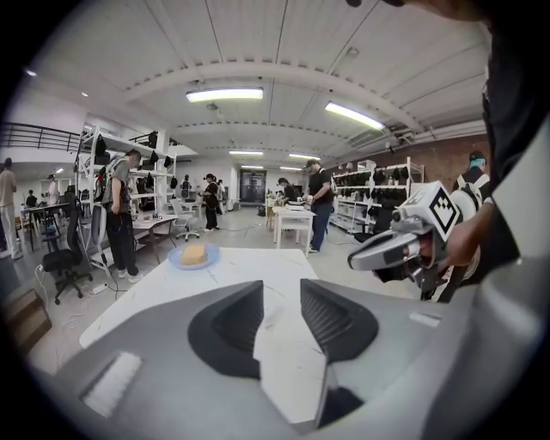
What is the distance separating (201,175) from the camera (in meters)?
4.794

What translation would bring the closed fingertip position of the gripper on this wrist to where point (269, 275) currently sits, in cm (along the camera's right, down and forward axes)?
(-3.8, 18.0, 38.9)

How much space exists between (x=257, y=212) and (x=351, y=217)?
367.5 centimetres

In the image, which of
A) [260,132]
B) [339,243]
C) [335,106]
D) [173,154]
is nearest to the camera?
[335,106]

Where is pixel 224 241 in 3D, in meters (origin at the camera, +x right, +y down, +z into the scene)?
(-1.140, 0.504, 2.698)

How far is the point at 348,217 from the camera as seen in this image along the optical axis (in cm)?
362.9

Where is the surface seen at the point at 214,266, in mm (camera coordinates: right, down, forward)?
(-273, 214, 516)

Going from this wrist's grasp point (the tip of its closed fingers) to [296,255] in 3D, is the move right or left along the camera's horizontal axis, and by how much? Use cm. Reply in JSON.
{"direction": "right", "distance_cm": 10.1}

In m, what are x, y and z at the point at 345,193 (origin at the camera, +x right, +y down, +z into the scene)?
(2.212, -0.791, 3.864)

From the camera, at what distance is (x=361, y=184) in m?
3.172

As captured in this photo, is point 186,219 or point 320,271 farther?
point 186,219

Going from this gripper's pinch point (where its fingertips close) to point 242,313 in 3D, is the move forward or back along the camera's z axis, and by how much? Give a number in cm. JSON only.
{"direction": "back", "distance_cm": 4.3}

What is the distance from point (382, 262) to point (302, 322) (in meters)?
0.269

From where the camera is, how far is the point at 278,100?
77.74 inches

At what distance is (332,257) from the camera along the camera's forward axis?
2222 millimetres

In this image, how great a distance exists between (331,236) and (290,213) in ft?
6.424

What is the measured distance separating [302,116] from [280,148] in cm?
228.2

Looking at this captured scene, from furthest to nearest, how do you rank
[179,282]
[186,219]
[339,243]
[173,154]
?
[173,154], [339,243], [186,219], [179,282]

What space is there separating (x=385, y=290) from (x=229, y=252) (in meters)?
1.951

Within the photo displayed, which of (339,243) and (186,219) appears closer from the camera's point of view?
(186,219)

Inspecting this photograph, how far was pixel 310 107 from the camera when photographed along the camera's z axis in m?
2.130

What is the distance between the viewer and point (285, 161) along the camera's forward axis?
4939mm

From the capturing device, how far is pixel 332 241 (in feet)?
9.820

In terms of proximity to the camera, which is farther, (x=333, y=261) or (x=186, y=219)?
(x=186, y=219)

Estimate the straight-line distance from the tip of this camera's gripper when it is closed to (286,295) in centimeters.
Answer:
34.8

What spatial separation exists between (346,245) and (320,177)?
5.847ft

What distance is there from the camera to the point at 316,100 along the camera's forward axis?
1879 mm
